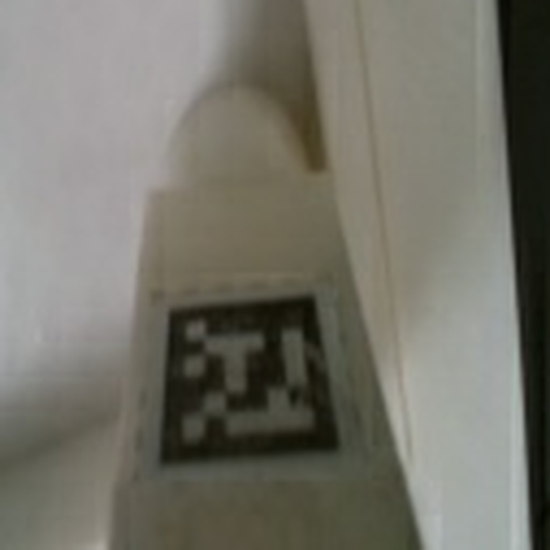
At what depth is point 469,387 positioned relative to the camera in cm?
12.6

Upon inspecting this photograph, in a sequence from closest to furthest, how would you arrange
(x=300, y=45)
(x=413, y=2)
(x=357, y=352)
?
(x=357, y=352), (x=413, y=2), (x=300, y=45)

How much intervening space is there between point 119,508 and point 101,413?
0.079m

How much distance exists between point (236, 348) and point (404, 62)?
0.136ft

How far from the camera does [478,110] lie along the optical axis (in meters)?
0.113

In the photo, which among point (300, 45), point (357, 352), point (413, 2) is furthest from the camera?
point (300, 45)

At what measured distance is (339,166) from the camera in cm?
11.3

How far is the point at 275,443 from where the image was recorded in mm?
78

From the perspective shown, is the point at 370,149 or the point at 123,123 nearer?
the point at 370,149

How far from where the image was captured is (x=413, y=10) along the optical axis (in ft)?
0.354

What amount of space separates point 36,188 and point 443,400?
0.268 feet

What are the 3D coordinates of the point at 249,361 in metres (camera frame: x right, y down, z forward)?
(-0.003, 0.006, 0.087)

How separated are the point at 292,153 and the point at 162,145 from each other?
2.8 cm

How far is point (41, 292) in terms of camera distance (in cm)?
14.1

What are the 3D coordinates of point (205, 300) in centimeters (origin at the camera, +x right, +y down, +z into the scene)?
(-1.0, 0.2, 9.5)

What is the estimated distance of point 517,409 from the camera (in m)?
0.128

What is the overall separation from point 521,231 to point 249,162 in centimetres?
6.4

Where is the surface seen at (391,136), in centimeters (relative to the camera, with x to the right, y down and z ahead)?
(1.9, -1.3, 11.3)

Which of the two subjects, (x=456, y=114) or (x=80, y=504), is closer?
(x=456, y=114)

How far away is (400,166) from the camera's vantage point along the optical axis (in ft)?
0.375

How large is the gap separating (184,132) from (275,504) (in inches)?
2.73

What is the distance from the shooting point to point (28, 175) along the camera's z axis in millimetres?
134

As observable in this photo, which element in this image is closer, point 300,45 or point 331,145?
point 331,145
